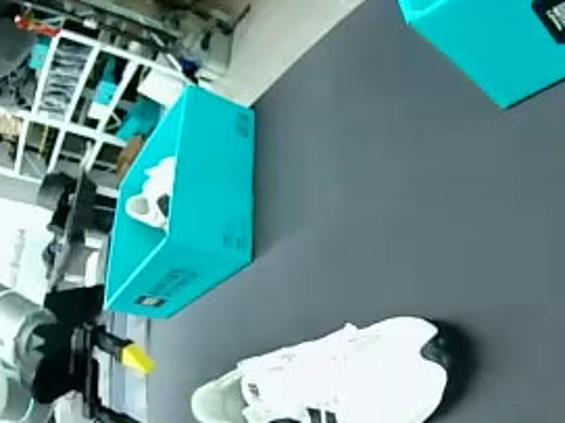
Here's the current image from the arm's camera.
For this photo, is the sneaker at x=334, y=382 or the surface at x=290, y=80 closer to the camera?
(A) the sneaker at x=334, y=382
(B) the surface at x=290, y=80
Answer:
A
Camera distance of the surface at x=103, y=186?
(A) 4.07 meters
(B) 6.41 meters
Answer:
A
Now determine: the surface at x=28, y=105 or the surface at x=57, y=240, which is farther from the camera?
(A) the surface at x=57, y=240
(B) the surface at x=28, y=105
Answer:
A
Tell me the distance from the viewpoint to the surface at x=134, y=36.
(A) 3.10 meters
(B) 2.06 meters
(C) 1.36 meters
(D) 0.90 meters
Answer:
A
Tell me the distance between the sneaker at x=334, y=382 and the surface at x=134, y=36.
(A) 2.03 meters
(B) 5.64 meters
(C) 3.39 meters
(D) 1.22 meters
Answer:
C
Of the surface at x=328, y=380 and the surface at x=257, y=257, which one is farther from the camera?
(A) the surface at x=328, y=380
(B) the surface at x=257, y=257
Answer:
B
